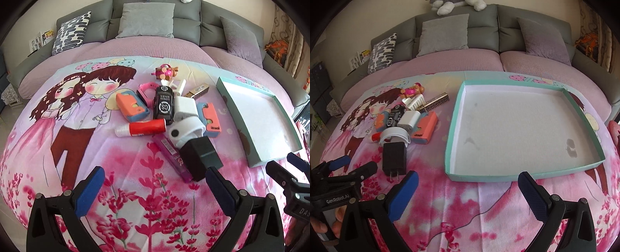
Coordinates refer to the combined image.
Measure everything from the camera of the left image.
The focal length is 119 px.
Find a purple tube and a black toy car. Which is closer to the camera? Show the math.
Purple tube: at (172, 155), depth ≈ 15.7 cm
Black toy car: at (164, 103), depth ≈ 18.2 cm
Compare the depths: 15.7 < 18.2
Closer: purple tube
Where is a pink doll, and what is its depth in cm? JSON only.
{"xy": [165, 71], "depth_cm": 21.6}
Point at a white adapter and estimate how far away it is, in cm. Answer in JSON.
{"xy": [185, 106], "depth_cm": 19.1}
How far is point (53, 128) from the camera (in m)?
0.175
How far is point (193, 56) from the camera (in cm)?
43.0
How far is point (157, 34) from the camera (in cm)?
60.6
